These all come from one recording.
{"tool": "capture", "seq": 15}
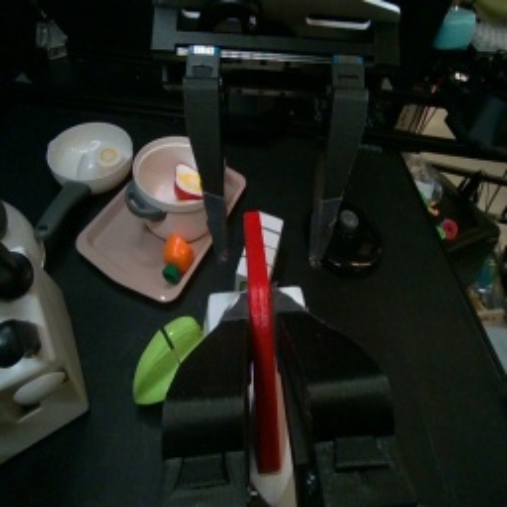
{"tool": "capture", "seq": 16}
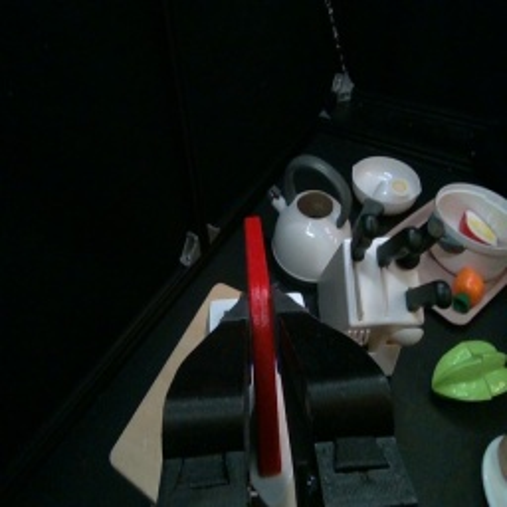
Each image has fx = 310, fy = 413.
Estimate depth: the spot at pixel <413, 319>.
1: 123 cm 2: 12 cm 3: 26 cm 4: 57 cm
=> 3: 26 cm
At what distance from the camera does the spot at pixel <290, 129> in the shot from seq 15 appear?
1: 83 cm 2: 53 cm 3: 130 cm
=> 2: 53 cm
